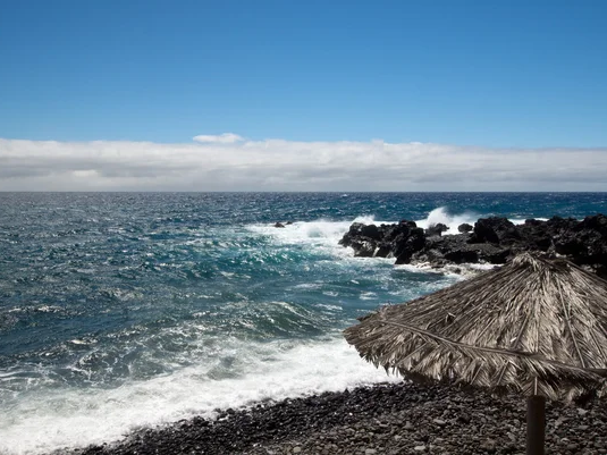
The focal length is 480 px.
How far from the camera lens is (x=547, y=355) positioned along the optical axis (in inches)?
155

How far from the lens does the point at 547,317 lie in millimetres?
4202

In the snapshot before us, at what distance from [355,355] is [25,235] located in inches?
1577

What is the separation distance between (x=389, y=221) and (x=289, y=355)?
142ft

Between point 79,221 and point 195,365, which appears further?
point 79,221

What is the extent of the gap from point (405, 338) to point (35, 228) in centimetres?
5253

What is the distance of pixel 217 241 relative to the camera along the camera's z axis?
37.4 metres

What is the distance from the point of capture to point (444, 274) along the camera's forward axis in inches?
920

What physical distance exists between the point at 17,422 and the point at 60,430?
0.99 metres

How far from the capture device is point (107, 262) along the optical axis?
27.9m

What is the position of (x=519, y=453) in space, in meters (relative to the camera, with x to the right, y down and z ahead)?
(2.95, 3.09, 6.50)

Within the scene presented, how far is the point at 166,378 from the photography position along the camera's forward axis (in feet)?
34.6

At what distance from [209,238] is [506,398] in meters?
33.3

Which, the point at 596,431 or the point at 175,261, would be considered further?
the point at 175,261

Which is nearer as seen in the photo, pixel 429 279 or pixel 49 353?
pixel 49 353

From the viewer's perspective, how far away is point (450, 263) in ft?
81.9

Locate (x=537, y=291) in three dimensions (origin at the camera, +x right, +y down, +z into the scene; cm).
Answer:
(219, 60, 444)

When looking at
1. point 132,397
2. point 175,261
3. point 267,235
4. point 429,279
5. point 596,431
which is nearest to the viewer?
point 596,431

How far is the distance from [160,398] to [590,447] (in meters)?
7.44

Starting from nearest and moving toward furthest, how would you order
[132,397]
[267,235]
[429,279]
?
[132,397], [429,279], [267,235]

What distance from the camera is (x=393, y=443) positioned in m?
7.09

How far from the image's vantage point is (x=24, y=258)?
29.1m

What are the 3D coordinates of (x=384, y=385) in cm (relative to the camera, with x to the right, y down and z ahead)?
(167, 326, 983)
